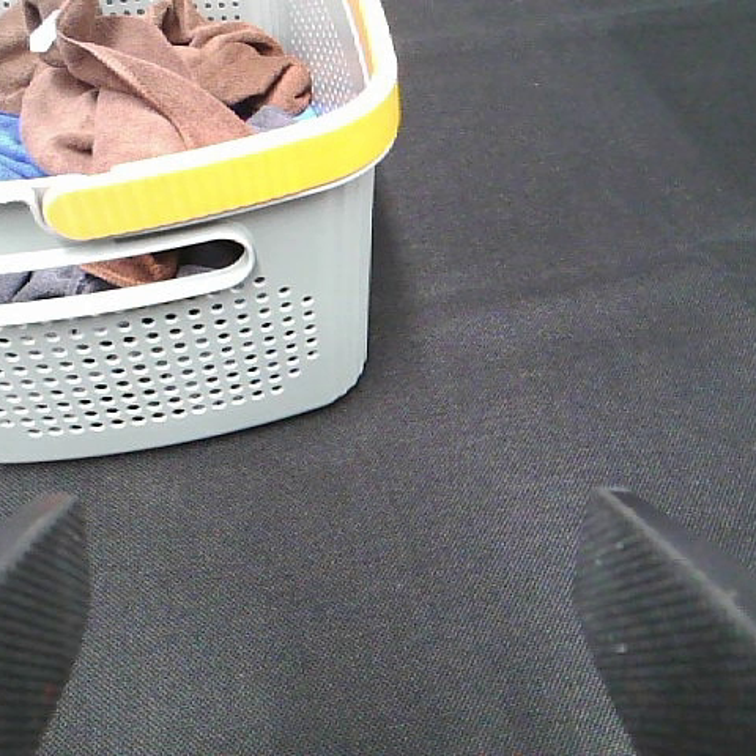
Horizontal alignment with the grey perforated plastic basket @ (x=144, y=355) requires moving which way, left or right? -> Easy: left.
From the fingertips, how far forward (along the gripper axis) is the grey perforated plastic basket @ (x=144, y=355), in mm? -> 221 millimetres forward.
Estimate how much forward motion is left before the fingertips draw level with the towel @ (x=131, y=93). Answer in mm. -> About 338 millimetres along the axis.
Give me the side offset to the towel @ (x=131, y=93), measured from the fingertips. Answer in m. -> It's 0.102 metres to the left.
